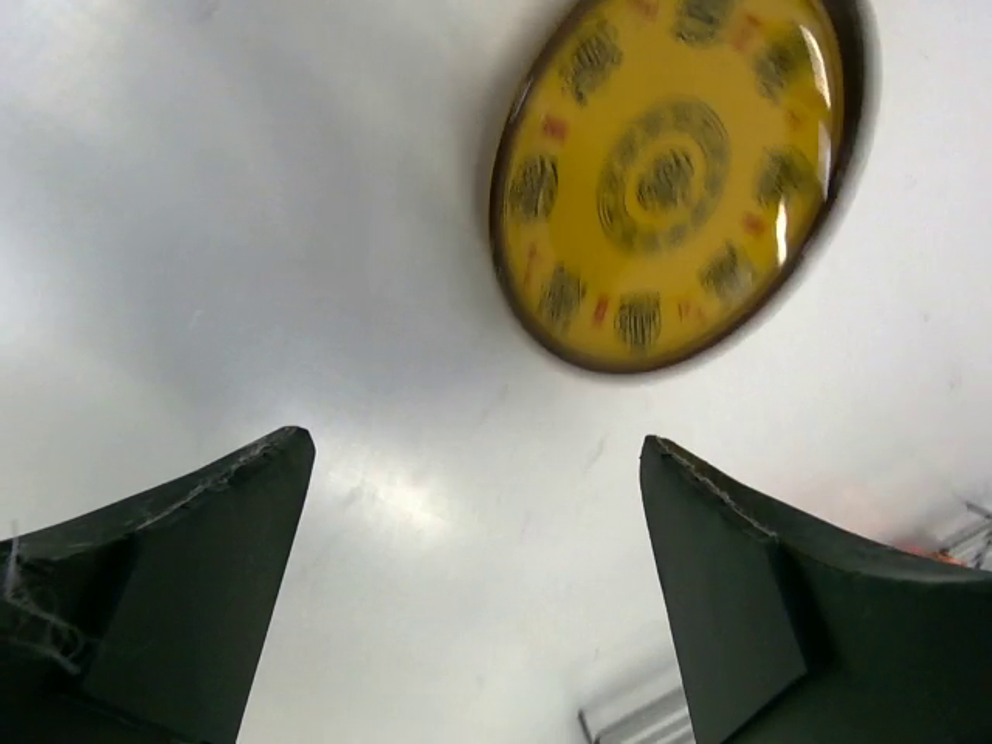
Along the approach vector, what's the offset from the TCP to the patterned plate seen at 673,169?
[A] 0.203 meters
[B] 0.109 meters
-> B
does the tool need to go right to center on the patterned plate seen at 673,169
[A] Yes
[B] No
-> A
